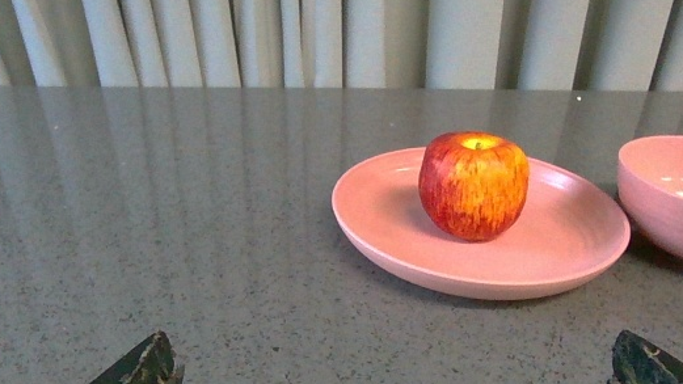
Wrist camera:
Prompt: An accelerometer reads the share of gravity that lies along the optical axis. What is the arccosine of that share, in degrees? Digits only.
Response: 65

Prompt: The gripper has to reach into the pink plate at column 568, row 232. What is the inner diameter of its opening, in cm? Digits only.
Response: 18.0

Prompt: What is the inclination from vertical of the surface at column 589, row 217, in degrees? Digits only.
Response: 42

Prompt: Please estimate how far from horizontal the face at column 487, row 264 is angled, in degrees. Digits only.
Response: 2

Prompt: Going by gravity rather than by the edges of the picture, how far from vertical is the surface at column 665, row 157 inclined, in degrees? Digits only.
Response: 20

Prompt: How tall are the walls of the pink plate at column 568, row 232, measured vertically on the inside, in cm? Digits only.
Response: 2.4

